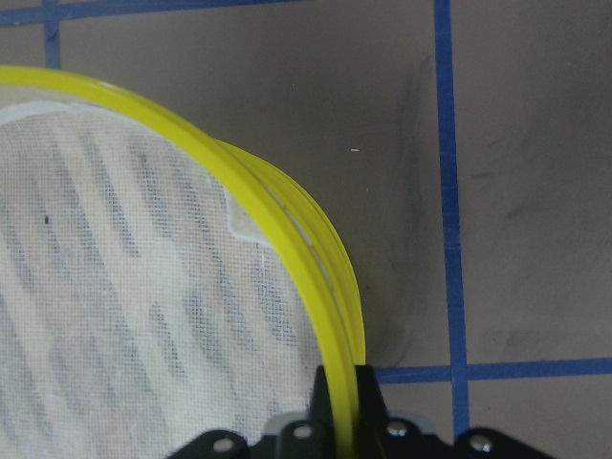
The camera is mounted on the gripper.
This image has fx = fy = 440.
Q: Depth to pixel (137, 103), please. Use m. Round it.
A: 0.12m
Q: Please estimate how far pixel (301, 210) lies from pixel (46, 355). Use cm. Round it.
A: 11cm
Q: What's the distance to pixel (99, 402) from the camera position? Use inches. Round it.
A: 7in
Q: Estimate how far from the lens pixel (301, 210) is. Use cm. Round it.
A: 17cm
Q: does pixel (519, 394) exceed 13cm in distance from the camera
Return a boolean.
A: True
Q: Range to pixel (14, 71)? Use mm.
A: 122mm
